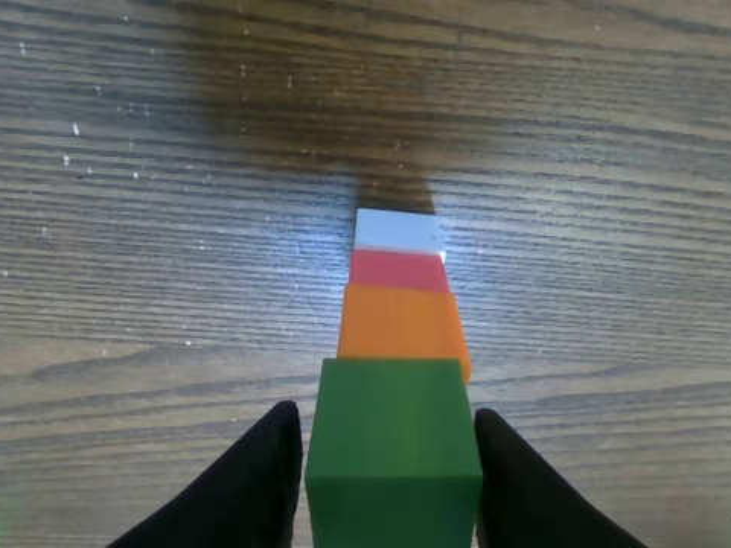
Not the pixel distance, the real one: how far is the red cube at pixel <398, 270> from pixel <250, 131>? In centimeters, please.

6.3 centimeters

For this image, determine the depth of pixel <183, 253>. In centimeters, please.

16.9 centimeters

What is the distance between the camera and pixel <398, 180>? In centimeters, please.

15.6 centimeters

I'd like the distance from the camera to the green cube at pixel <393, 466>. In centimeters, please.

7.4 centimeters

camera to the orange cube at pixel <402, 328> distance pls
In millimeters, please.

105 millimeters

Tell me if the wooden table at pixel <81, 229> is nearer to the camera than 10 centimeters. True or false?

False

